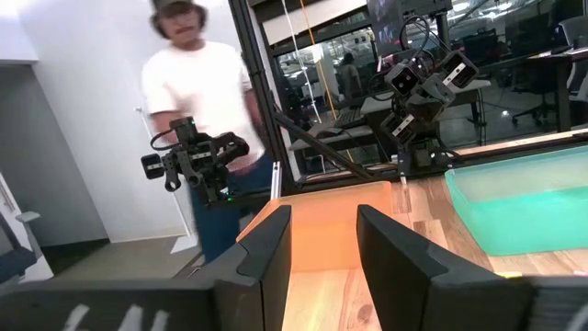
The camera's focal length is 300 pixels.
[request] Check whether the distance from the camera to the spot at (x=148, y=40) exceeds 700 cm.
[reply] No.
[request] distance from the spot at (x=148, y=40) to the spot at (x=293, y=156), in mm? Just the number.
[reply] 2851
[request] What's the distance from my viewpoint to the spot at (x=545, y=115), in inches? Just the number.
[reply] 125.0
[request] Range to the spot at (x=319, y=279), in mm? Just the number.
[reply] 437
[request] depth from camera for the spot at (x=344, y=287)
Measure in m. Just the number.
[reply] 0.405
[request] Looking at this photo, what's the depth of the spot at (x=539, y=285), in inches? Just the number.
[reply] 1.4
